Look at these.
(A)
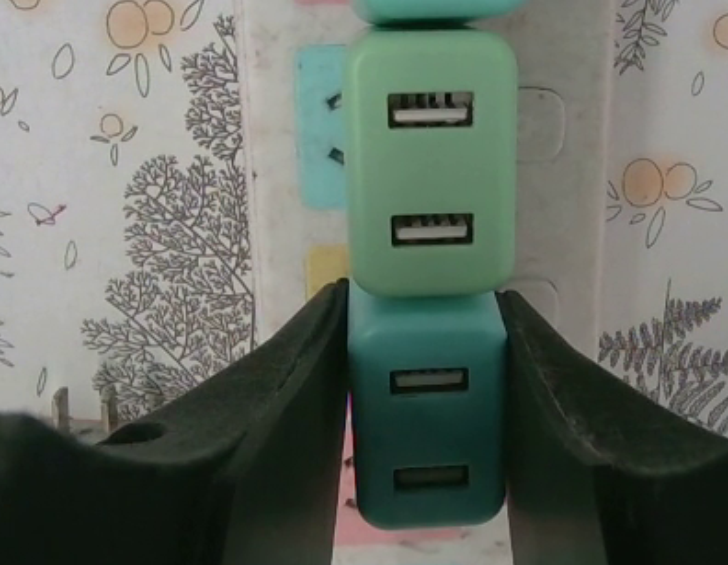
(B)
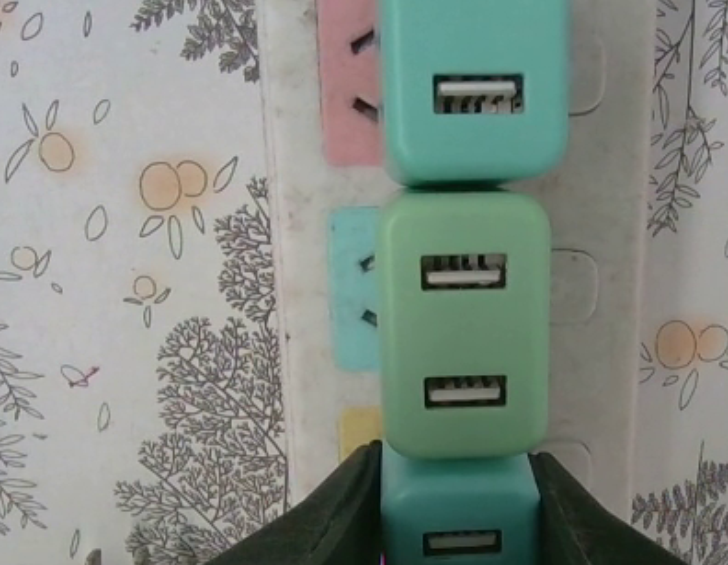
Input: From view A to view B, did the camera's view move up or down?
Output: up
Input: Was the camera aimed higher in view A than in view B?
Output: no
